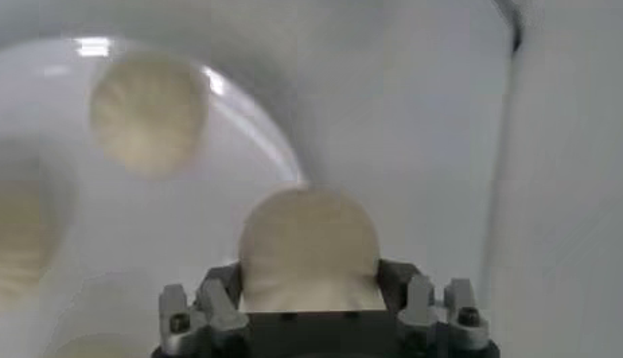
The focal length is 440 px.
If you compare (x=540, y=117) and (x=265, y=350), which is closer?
(x=265, y=350)

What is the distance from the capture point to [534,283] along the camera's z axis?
39.4 centimetres

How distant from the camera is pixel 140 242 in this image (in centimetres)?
33.4

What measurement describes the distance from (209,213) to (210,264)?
0.134 feet

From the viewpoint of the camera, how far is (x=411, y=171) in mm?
419

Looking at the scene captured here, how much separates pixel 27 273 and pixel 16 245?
0.81 inches

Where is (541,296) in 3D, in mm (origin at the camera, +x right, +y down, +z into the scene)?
(199, 102, 386)

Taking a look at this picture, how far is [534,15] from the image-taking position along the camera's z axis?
1.429 feet

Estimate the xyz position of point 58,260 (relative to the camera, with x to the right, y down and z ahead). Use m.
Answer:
(-0.183, 0.059, 0.314)

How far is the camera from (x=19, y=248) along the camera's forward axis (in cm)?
29.4

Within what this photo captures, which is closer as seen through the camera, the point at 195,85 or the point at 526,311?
the point at 195,85

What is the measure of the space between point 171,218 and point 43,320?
4.48 inches

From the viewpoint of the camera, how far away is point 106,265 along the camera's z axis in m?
0.326

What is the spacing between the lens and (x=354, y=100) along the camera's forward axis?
39.8 cm

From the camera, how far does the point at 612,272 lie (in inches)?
13.13

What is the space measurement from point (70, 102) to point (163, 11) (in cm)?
9.9

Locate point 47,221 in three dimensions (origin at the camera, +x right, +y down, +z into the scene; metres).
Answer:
(-0.189, 0.030, 0.310)

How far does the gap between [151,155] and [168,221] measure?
61 millimetres

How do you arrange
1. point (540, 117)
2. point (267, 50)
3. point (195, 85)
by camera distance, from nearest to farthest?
point (195, 85)
point (267, 50)
point (540, 117)

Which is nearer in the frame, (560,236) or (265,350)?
(265,350)

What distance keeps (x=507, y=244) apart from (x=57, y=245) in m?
0.390

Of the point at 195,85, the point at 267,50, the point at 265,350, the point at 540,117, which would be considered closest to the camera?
the point at 265,350

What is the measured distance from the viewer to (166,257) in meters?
0.340
